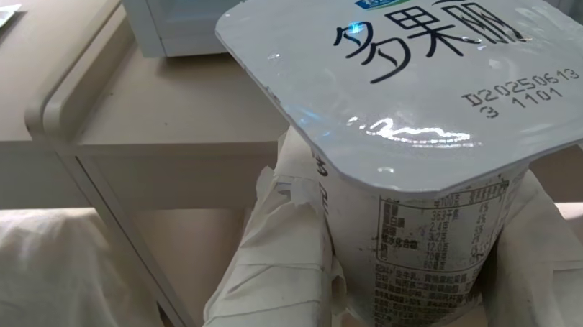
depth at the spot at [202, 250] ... 74 cm
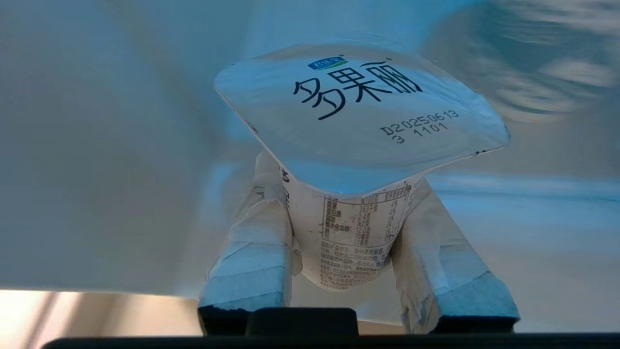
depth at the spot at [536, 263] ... 12 cm
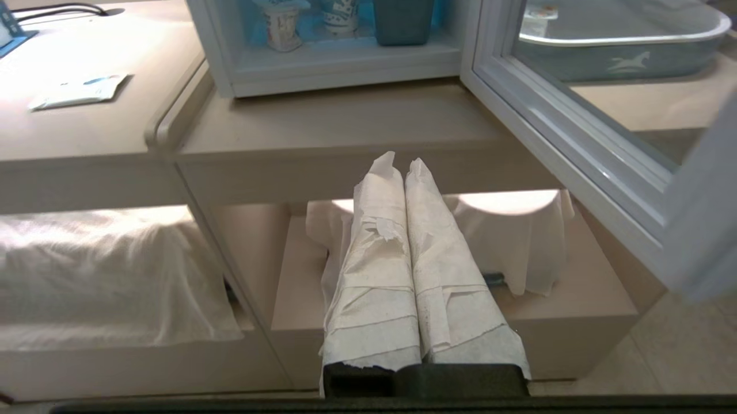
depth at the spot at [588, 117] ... 36 cm
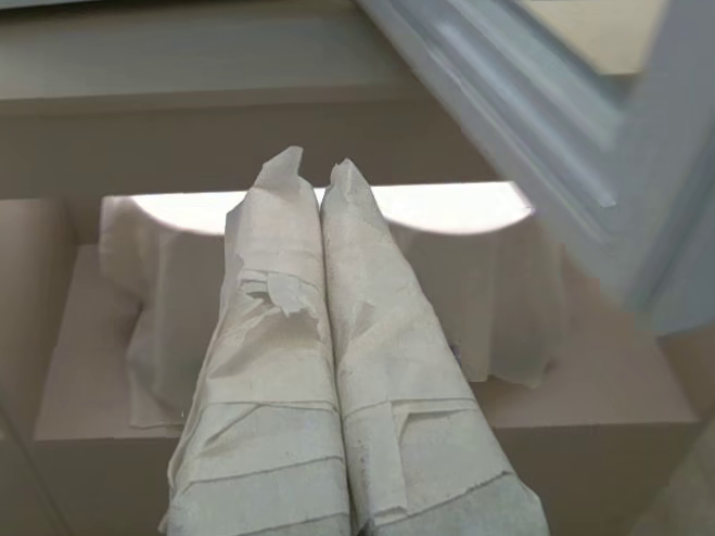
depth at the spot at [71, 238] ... 100 cm
